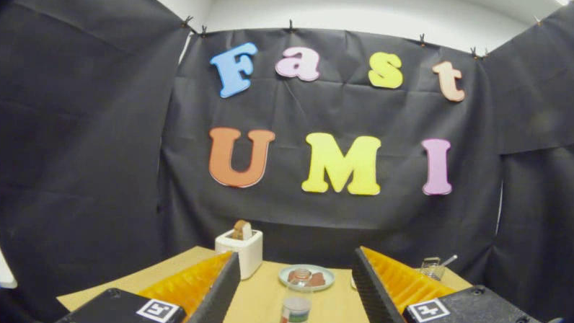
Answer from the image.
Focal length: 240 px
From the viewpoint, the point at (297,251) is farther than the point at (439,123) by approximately 118 mm.
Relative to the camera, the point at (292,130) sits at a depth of 800 mm.
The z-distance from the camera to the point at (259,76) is 816 mm.
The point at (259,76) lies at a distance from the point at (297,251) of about 754 mm.
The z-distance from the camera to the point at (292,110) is 796 mm.
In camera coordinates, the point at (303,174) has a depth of 801 mm.
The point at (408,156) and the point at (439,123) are 188 mm apart.
